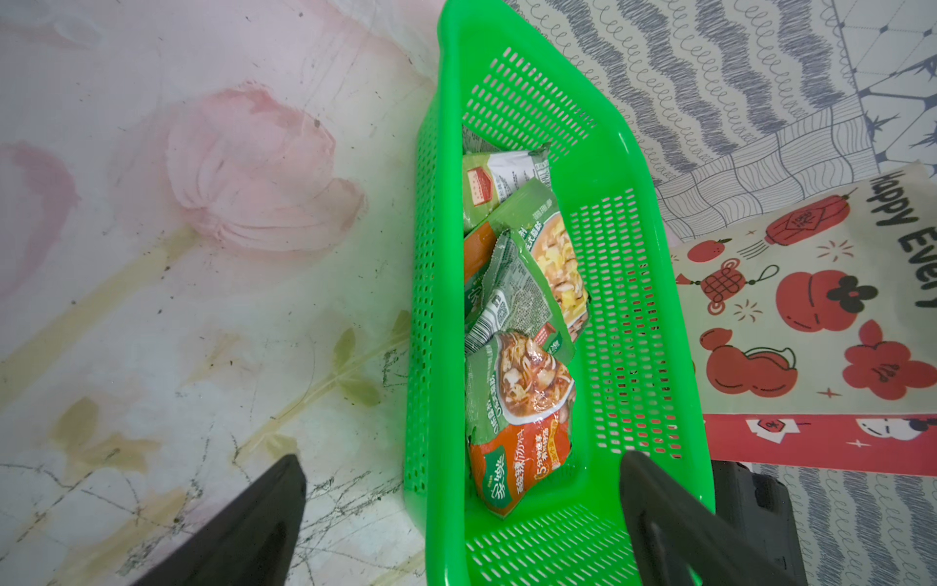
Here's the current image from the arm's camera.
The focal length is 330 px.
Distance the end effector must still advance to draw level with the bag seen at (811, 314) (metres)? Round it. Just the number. 0.17
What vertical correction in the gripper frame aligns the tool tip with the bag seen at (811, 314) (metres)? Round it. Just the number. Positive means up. -0.05
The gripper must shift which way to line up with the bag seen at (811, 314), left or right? right
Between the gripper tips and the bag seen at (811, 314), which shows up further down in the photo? the gripper tips
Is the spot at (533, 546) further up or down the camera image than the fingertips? down
